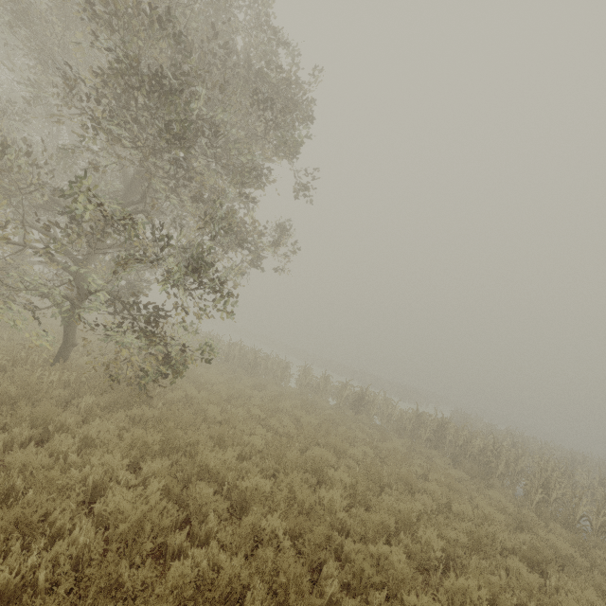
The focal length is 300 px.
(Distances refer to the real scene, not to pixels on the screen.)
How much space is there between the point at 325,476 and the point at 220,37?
1146cm

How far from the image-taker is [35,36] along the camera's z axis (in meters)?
6.81

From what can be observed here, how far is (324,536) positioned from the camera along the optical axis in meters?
4.80

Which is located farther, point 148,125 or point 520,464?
point 520,464

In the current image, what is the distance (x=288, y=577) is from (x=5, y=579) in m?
2.80

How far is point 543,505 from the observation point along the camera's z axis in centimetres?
917

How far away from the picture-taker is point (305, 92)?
310 inches

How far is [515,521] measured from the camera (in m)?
8.30

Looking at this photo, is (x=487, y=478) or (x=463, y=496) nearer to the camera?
(x=463, y=496)

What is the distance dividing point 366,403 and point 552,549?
10325mm

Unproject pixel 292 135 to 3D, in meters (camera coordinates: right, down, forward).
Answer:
(-0.25, -3.87, 7.01)

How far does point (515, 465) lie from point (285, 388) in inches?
434

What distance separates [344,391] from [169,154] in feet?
47.6

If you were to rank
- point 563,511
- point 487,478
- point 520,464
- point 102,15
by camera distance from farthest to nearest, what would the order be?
point 520,464, point 487,478, point 563,511, point 102,15

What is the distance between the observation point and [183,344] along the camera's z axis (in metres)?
7.69

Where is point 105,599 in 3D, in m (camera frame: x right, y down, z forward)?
(-1.86, 2.79, 2.85)

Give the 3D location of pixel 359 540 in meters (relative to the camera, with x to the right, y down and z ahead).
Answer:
(0.99, 4.17, 5.32)

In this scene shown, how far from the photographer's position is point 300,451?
8664 millimetres

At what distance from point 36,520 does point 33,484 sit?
87cm

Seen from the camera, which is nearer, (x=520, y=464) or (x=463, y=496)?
(x=463, y=496)

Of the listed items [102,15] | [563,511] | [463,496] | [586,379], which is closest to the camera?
[102,15]

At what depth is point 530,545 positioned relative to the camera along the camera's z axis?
718cm
